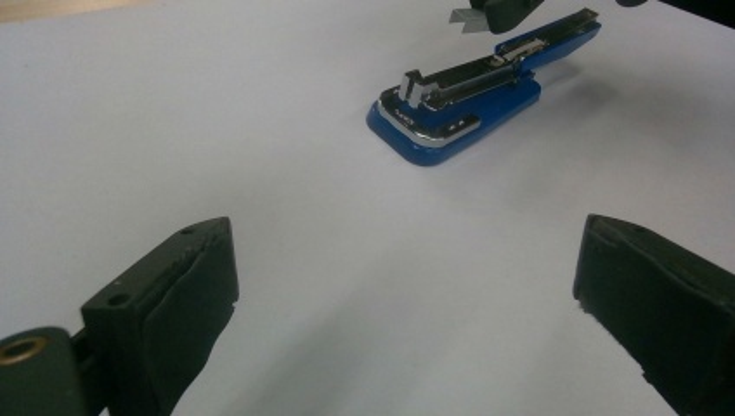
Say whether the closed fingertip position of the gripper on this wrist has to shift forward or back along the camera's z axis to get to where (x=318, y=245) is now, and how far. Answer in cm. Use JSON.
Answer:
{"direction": "forward", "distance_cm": 5.9}

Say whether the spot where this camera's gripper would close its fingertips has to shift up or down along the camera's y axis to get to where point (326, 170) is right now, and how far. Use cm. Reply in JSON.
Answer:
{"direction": "up", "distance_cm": 2.6}

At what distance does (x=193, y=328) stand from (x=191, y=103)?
0.187 meters

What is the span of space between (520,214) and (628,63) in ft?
0.833

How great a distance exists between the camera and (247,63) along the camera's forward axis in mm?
258

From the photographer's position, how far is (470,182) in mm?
212

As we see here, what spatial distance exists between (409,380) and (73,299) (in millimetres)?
131

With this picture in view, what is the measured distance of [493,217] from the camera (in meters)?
0.198

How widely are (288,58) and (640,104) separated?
0.279 m

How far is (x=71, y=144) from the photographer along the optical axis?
7.46 inches

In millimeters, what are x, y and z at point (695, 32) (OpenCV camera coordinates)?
(374, -198, 422)

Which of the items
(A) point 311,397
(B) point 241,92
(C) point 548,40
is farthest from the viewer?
(C) point 548,40

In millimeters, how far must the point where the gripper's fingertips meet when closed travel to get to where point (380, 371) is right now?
62

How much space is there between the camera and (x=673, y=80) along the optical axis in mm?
335

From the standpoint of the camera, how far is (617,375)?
15.2 centimetres

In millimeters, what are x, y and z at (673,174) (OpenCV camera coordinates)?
(203, -22, 245)

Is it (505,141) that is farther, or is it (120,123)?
(505,141)

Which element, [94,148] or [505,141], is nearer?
[94,148]

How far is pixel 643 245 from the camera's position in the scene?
0.227ft

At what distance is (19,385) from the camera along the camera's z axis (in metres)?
0.049

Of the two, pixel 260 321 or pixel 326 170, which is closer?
pixel 260 321

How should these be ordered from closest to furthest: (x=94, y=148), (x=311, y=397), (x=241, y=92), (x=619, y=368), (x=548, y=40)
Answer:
(x=311, y=397), (x=619, y=368), (x=94, y=148), (x=241, y=92), (x=548, y=40)

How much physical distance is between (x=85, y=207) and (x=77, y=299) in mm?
47

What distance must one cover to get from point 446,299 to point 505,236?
0.051m

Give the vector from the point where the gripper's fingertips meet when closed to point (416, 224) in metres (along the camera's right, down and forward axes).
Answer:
(0.015, 0.002, 0.075)

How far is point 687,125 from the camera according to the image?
0.288 metres

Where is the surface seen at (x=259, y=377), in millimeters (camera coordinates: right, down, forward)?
(-38, 60, 133)
